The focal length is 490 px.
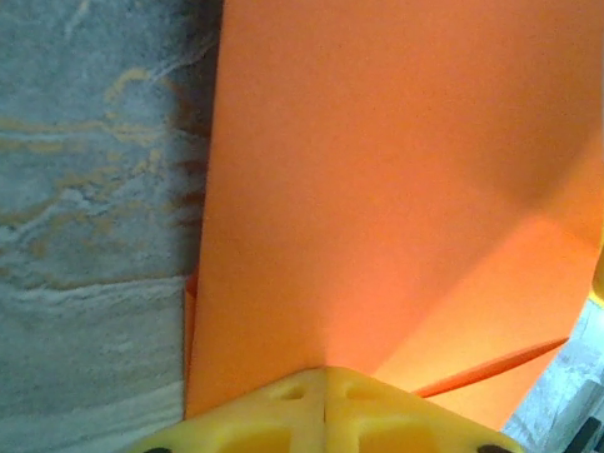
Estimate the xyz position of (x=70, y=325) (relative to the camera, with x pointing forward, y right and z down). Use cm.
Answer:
(5.5, -2.5, 1.1)

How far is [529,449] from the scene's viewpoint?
0.280m

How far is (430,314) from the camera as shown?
10.2 cm

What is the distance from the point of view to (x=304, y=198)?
0.232ft

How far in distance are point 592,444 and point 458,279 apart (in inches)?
17.26

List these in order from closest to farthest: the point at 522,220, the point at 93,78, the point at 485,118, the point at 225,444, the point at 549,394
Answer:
the point at 93,78, the point at 225,444, the point at 485,118, the point at 522,220, the point at 549,394

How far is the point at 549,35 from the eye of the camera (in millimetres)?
101

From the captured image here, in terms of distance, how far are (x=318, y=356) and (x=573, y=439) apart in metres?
0.431

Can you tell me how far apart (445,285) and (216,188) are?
2.37 inches

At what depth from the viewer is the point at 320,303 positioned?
0.080 m

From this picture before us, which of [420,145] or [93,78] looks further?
[420,145]

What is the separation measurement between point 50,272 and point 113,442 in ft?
0.088

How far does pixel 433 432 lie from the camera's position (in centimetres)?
6.8

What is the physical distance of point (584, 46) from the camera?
0.114 metres

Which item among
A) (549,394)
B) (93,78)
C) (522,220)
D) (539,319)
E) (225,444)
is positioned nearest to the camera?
(93,78)

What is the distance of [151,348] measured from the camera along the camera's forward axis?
6.4 cm

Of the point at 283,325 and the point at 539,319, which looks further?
the point at 539,319

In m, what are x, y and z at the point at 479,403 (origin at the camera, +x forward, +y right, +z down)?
(0.134, 0.049, 0.048)

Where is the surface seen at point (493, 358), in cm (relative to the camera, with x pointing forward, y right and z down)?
(12.8, 5.0, 3.5)

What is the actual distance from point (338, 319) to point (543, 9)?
0.245 ft

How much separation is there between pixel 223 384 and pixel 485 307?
7.0 cm

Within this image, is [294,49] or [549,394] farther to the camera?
[549,394]

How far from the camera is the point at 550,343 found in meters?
0.145
